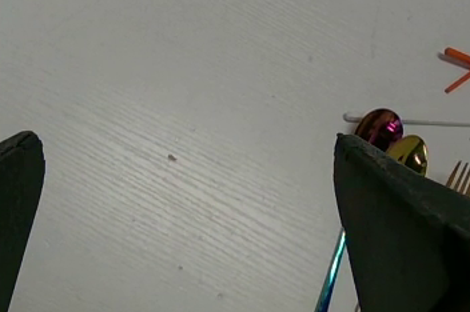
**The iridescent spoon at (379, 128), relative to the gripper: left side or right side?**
Right.

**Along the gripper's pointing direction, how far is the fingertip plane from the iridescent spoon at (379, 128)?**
161 mm.

